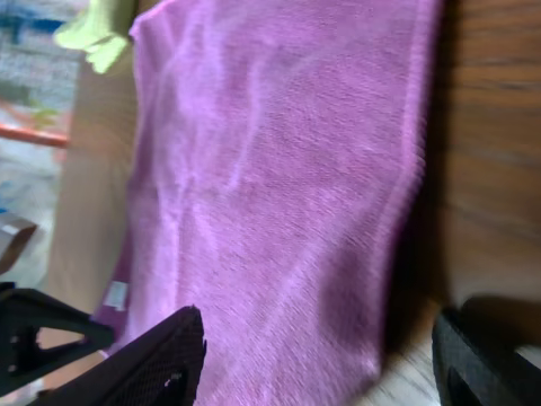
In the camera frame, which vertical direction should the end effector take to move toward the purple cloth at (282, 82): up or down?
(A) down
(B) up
(B) up
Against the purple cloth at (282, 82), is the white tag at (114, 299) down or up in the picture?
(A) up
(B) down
(B) down
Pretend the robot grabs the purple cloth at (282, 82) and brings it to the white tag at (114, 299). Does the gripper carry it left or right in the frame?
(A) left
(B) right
(A) left
